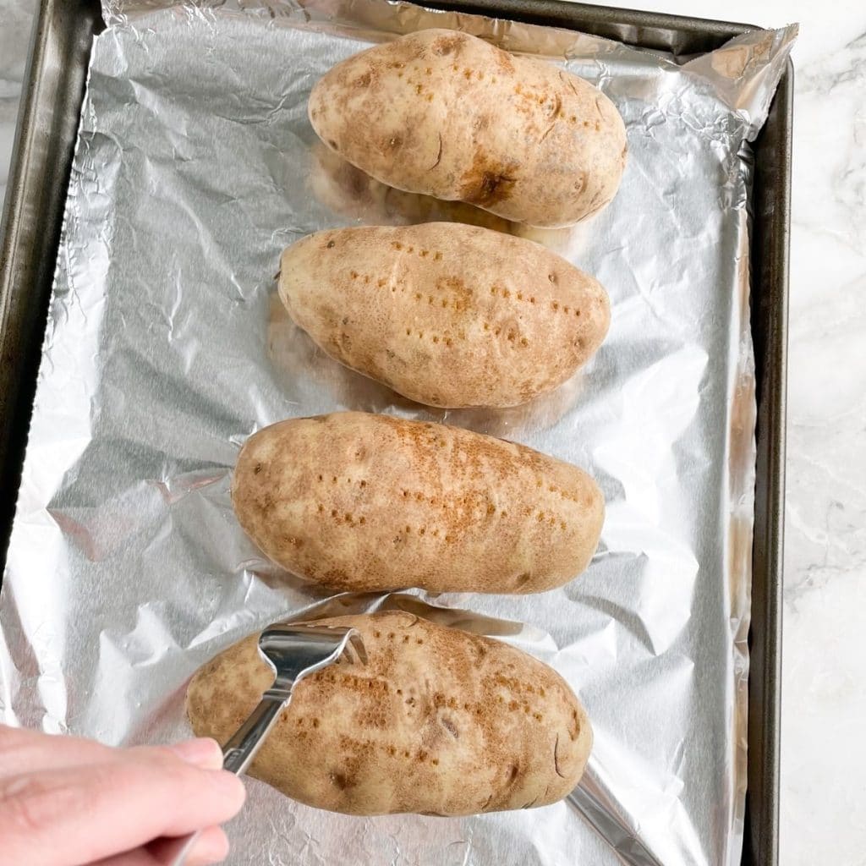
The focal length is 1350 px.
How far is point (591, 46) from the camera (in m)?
0.536
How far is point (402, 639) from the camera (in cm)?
45.6
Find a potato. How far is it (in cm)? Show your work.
Position in the image: (408, 723)
Endpoints: (187, 706), (589, 737)
Apparent size = √((589 - 187)² + (737 - 706)²) = 403 px
Physical size ≈ 13.3 cm
Distance = focal length × physical size / apparent size = 1350 × 13.3 / 403 = 44.6 cm
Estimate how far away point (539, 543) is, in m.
0.467
